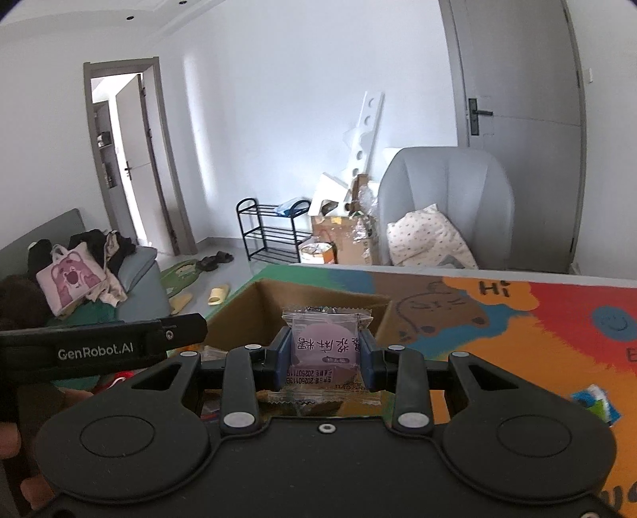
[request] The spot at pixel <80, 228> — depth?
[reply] 1.58 m.
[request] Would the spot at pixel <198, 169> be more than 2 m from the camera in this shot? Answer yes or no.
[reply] Yes.
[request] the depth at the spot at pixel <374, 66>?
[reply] 1.57 m.
